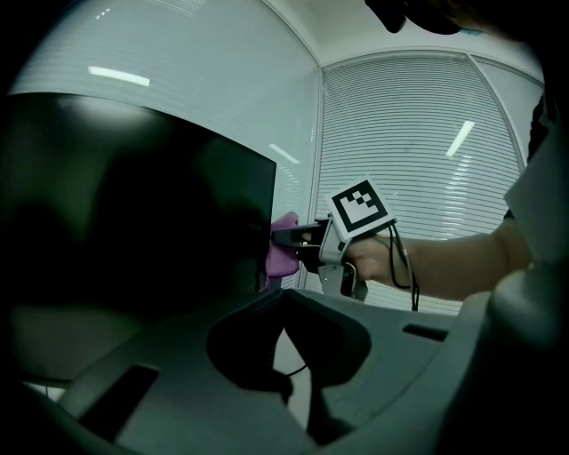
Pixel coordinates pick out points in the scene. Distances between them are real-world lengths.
> How far is point (410, 219) away from point (211, 177)? Spell it out.
seven hundred thirty-nine millimetres
> Point (410, 219) and point (359, 274): which is further from the camera?
point (410, 219)
> How far off is point (359, 274) from point (376, 266)? Spell it out.
twenty-five millimetres
> From where this photo was taken, how far away is point (382, 167)? Spell it out.
five hundred fifty-six millimetres
